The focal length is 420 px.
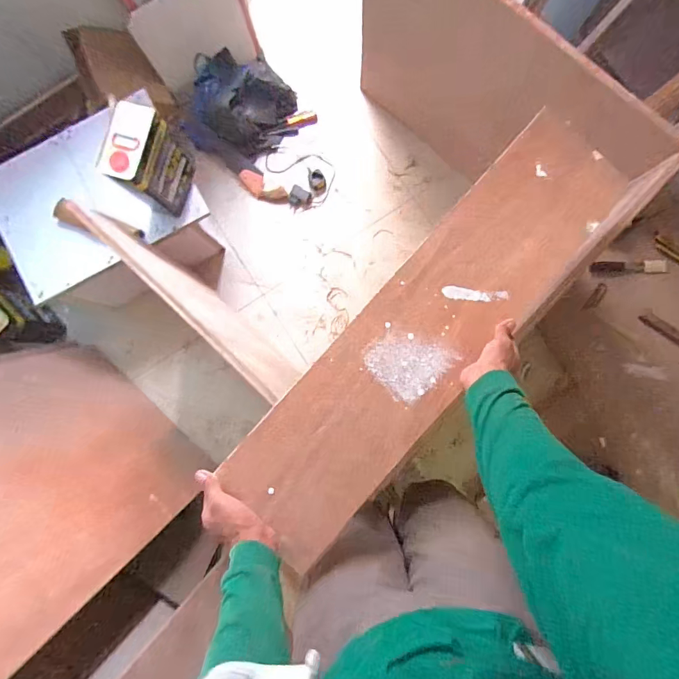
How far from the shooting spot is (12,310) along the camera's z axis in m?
1.293

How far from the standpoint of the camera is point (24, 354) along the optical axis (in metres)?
1.342

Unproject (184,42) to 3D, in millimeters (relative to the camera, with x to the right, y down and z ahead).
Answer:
(-475, -907, 1284)

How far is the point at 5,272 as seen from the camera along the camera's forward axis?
1254 millimetres

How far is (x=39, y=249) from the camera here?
1.169m

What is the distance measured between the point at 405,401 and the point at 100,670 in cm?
94.9

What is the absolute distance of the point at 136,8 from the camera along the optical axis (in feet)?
3.884

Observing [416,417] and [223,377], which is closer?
[416,417]

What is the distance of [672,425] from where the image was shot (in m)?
1.308

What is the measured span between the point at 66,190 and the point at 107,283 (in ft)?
1.431

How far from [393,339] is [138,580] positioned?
92.4 centimetres

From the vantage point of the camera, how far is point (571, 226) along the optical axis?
2.365 feet

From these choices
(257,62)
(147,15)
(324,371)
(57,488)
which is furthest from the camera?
(257,62)

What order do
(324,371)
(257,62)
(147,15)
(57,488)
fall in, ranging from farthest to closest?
(257,62)
(147,15)
(57,488)
(324,371)

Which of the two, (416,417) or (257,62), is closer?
(416,417)

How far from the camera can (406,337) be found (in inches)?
26.58

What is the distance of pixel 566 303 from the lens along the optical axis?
1334 mm

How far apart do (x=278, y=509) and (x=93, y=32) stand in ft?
4.574

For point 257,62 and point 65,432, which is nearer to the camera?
point 65,432

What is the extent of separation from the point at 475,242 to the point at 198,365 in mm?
1048

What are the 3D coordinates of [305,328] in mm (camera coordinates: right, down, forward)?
(-114, -37, 1398)

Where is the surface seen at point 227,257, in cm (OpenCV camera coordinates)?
(-39.0, -28.5, 145.6)

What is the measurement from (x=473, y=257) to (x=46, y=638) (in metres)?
1.052
